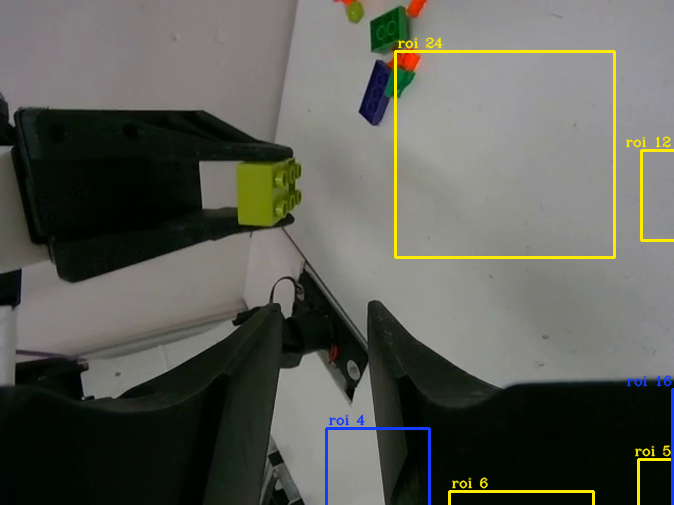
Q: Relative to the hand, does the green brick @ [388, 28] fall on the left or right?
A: Right.
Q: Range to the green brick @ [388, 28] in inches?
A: Approximately 16.5 inches.
